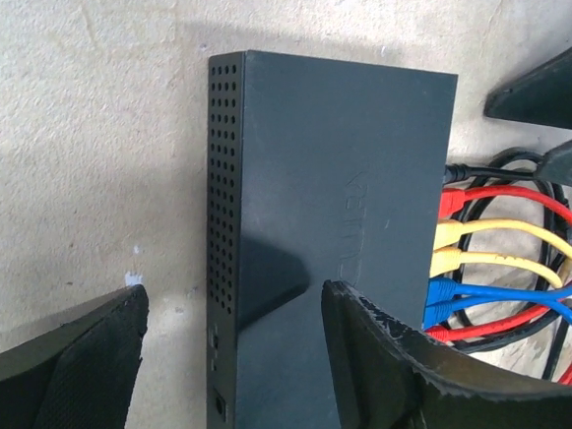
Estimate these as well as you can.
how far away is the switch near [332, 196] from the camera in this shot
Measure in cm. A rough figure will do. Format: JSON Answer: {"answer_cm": 15}
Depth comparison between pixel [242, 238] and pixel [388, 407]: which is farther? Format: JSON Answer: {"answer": "pixel [242, 238]"}
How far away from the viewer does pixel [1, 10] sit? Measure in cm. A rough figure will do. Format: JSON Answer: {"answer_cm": 11}
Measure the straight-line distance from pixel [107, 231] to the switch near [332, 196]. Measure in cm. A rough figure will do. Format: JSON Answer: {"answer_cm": 8}
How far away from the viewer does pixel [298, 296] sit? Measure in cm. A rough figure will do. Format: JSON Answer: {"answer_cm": 15}
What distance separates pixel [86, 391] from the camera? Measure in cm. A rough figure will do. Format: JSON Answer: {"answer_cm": 9}
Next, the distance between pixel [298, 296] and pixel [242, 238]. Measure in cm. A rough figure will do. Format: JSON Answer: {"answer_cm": 3}
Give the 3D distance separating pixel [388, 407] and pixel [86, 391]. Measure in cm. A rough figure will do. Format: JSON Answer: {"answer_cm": 6}
